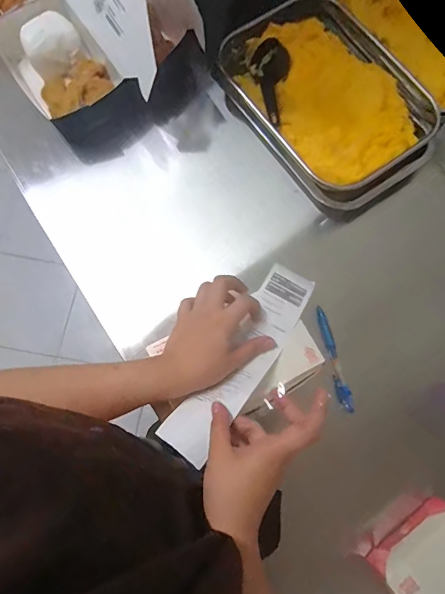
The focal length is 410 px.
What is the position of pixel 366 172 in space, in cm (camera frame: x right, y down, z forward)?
(18.9, -16.2, 53.7)

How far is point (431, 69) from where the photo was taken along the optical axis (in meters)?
0.596

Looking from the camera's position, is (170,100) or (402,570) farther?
(170,100)

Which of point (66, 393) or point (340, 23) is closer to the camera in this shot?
point (66, 393)

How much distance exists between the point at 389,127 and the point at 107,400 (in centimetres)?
50.1

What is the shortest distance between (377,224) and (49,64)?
0.562 metres

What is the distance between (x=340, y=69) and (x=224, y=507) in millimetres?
562

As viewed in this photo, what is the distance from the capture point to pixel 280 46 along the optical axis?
58.4 cm

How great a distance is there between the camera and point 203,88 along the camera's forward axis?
2.090 feet

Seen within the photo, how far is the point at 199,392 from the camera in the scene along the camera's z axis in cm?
43.7

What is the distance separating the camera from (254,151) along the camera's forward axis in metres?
0.702

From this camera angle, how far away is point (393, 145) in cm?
56.0

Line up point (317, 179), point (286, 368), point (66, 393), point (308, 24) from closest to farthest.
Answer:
point (66, 393) → point (286, 368) → point (317, 179) → point (308, 24)

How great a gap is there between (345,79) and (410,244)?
27.6 centimetres

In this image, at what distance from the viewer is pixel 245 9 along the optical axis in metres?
0.644

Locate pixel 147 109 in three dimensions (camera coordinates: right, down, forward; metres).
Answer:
(-0.115, -0.287, 0.636)

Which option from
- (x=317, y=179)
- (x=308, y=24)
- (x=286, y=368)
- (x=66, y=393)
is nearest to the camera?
(x=66, y=393)

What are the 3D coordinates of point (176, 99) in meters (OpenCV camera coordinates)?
(-0.071, -0.304, 0.636)

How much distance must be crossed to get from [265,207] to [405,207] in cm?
23.4

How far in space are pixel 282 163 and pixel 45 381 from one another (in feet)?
1.376

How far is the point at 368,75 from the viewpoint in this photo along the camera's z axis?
22.43 inches

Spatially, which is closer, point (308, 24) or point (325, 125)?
point (325, 125)

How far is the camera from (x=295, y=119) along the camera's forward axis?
56.3 centimetres
